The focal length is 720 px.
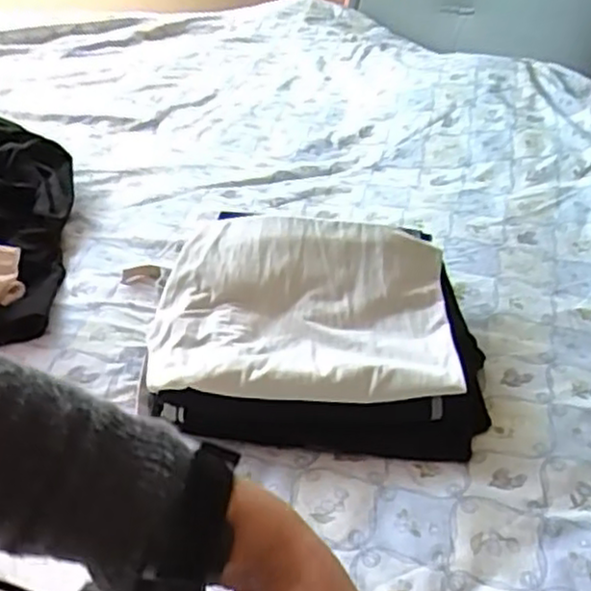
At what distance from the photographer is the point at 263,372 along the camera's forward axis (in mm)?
666

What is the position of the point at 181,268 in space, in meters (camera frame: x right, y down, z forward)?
(-0.121, -0.029, 0.766)

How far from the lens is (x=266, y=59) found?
65.21 inches

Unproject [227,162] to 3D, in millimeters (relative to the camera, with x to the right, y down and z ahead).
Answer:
(-112, -220, 1197)

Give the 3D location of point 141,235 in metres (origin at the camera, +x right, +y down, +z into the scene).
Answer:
(-0.209, -0.081, 0.979)

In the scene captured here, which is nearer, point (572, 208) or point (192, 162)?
point (572, 208)

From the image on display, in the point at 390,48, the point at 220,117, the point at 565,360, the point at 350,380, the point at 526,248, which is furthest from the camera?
the point at 390,48

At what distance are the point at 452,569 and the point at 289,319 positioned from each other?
0.29 metres

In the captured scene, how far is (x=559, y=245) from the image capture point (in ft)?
3.29

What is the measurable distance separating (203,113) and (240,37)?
0.49 metres

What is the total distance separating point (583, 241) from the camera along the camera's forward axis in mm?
1004

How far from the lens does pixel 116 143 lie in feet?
4.05

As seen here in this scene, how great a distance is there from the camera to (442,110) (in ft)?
4.14

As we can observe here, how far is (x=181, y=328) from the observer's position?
71.5 cm

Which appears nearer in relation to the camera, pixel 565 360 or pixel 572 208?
pixel 565 360

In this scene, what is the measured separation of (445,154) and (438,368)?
61.6 cm

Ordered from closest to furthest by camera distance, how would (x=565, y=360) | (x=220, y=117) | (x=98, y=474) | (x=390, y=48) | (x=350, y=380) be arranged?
1. (x=98, y=474)
2. (x=350, y=380)
3. (x=565, y=360)
4. (x=220, y=117)
5. (x=390, y=48)

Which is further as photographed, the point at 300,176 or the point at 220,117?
the point at 220,117

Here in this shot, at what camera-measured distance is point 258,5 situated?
69.92 inches

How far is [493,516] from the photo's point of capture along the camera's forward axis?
0.63m

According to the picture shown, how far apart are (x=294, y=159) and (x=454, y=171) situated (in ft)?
0.88

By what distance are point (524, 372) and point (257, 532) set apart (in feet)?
1.76

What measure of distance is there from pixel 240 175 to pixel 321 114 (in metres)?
0.30
